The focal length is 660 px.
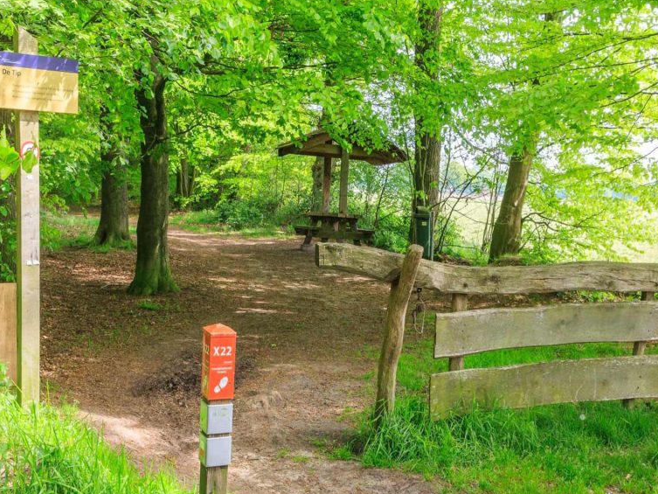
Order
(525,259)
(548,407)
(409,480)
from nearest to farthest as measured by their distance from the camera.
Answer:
(409,480) < (548,407) < (525,259)

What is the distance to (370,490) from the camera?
4380 millimetres

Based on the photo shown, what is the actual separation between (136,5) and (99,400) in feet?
12.2

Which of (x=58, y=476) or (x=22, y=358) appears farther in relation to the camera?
(x=22, y=358)

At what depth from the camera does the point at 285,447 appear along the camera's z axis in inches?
206

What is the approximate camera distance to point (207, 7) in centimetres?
593

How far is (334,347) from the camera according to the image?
8.48 m

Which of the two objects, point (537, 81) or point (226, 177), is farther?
point (226, 177)

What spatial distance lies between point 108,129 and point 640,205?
30.4 ft

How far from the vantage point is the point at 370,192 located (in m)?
19.6

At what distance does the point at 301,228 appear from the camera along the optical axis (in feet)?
56.4

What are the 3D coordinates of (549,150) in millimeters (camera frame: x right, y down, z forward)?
(4733, -2066, 14154)

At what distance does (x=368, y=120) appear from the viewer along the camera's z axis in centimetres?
983

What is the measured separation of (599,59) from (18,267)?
714cm

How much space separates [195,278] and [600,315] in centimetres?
901

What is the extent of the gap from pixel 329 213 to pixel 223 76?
836 centimetres

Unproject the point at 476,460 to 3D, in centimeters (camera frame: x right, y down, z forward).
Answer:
(105, 152, 471)

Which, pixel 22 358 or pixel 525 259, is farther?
pixel 525 259

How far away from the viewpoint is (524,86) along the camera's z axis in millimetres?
9780

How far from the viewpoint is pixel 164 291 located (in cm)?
1136

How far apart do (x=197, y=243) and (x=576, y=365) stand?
15.1 meters

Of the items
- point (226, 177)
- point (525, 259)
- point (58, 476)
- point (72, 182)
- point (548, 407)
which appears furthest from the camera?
point (226, 177)

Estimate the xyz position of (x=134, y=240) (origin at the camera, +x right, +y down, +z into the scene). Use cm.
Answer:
(-521, -16, 1794)
